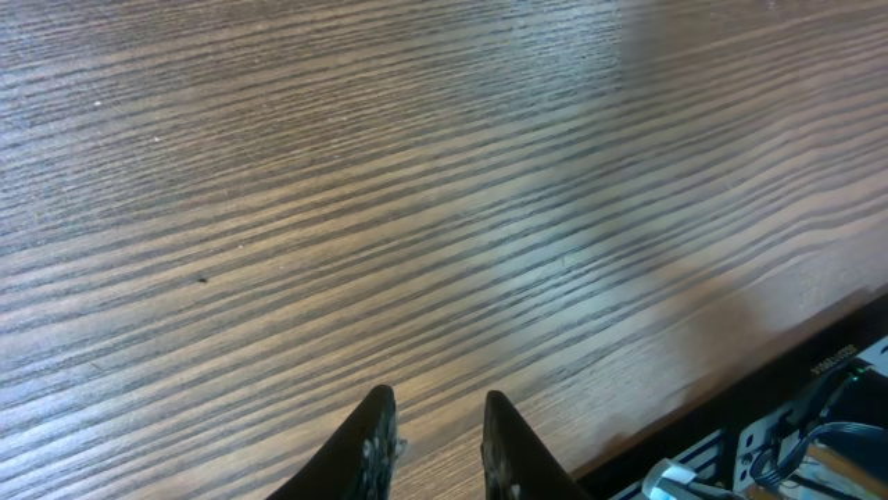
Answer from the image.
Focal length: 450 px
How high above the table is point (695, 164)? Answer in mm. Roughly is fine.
0 mm
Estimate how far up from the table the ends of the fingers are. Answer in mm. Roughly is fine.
81 mm
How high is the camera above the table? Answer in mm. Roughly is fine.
150 mm
